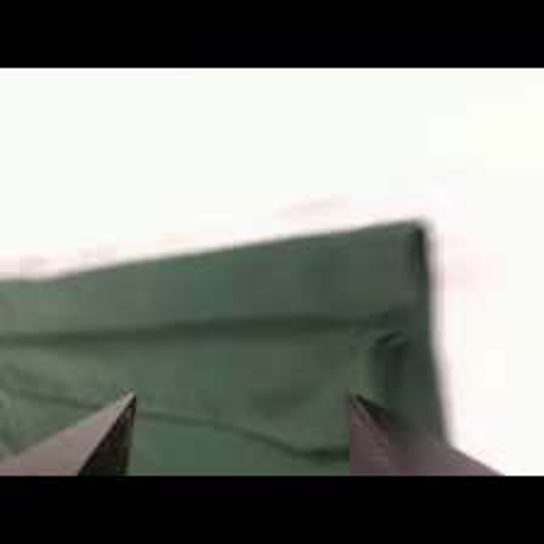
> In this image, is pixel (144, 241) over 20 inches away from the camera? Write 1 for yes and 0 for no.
0
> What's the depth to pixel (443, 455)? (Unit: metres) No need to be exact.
About 0.14 metres from the camera.
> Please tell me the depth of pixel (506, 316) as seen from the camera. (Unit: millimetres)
Roughly 185 millimetres from the viewpoint.
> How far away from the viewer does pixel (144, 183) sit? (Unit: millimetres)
It's roughly 291 millimetres from the lens.
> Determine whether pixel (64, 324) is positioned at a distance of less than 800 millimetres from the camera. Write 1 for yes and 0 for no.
1
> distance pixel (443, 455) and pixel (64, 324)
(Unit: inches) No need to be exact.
~11 inches
